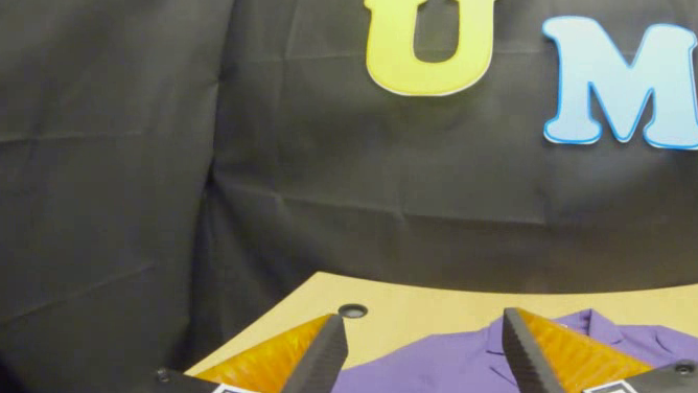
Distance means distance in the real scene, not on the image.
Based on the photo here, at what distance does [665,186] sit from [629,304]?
31.2 centimetres

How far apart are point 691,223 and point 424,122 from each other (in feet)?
2.291

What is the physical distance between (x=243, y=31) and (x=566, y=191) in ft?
3.649

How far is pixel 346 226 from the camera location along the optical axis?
2.881ft

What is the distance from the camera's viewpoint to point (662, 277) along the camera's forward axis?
501mm

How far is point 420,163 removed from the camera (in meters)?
0.765

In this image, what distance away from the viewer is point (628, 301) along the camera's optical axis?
519 mm

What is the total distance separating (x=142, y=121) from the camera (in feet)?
2.726

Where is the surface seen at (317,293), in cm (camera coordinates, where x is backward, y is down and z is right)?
(-75.2, 25.5, -8.2)

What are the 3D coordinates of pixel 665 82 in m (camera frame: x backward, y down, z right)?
(-0.423, -0.264, 0.651)

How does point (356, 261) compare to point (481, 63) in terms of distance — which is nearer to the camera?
point (481, 63)

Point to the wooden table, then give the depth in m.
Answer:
(425, 303), 0.681 m

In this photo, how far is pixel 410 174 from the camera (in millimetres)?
781

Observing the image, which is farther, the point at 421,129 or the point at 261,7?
the point at 261,7

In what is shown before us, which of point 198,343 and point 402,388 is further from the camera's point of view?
point 198,343

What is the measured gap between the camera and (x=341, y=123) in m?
0.838

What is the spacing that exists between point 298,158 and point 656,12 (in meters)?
1.035

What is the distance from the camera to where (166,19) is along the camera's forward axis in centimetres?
80.6
